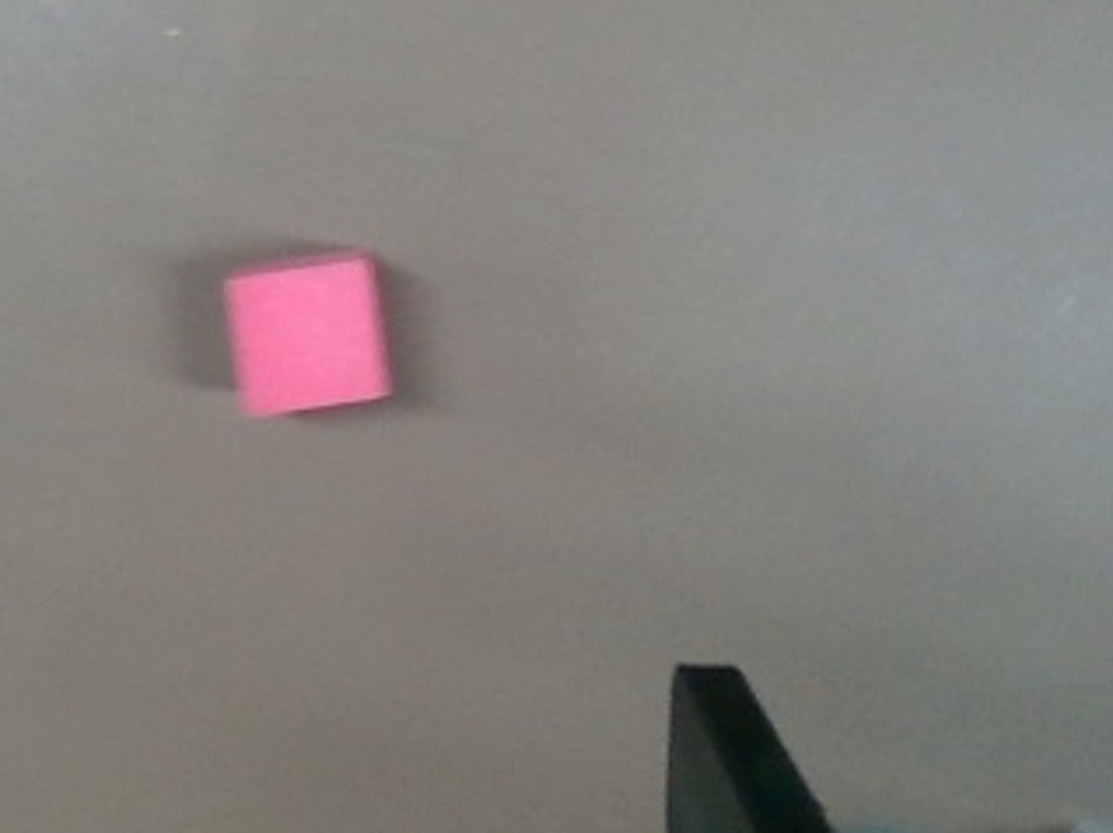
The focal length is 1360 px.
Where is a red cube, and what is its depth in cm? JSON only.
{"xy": [302, 334], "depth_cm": 56.6}
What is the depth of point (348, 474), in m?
0.63
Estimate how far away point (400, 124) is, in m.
0.62
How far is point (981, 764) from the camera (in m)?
0.64
